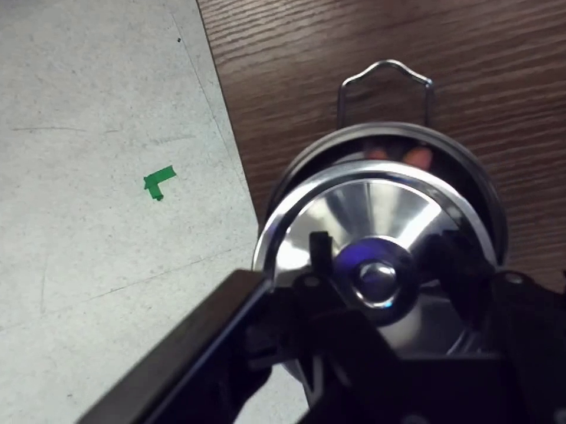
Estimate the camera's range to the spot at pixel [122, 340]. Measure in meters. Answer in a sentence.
The spot at pixel [122, 340] sits 1.099 meters from the camera.
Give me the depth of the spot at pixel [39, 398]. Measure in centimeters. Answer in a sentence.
In this image, the depth of the spot at pixel [39, 398] is roughly 117.2 centimeters.
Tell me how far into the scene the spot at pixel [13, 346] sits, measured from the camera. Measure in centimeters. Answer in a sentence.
The spot at pixel [13, 346] appears at a camera distance of 115.1 centimeters.
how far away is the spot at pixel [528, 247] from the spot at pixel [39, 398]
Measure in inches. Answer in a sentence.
A string stretched from the spot at pixel [39, 398] to the spot at pixel [528, 247] would measure 51.6 inches.
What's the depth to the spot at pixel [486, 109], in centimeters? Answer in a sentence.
The depth of the spot at pixel [486, 109] is 18.5 centimeters.
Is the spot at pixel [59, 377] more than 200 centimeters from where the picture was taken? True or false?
False
